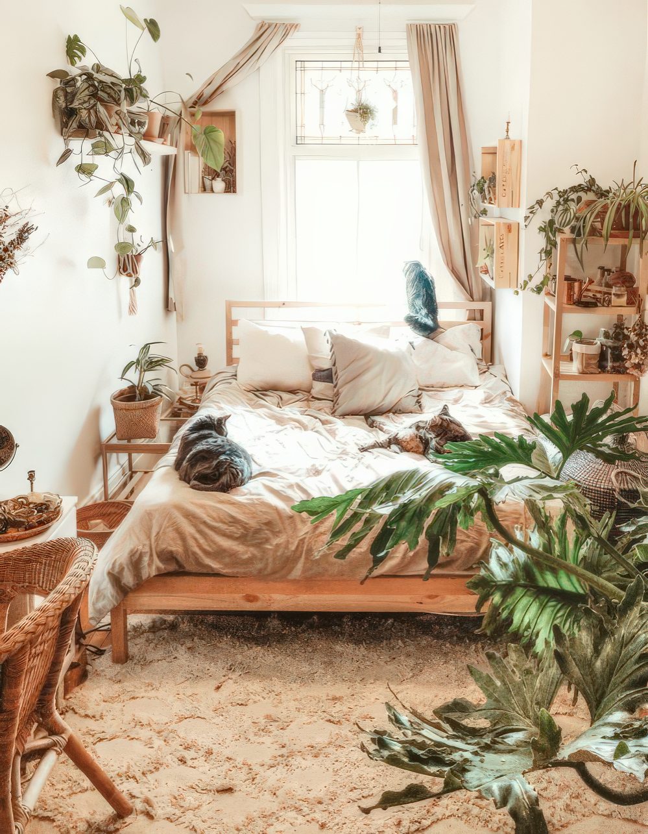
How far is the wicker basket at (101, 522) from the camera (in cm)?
370.7
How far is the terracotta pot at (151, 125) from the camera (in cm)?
405.5
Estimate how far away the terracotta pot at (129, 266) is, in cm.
423.4
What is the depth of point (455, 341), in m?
4.664
